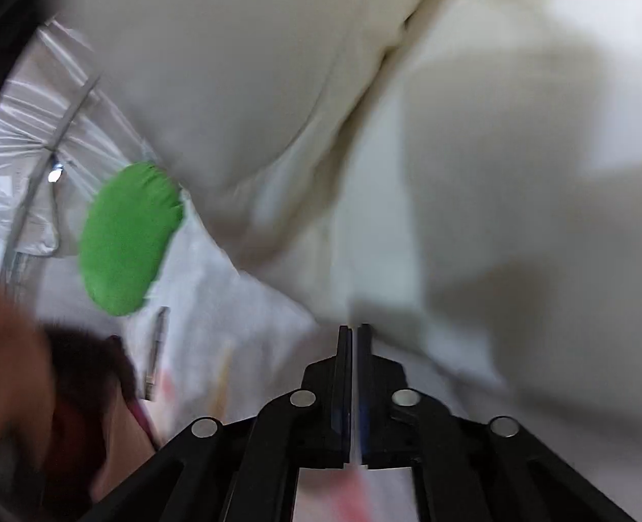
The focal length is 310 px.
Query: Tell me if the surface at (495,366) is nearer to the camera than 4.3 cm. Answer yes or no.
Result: no
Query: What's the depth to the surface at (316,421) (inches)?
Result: 3.0
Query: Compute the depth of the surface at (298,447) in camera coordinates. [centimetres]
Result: 6.8
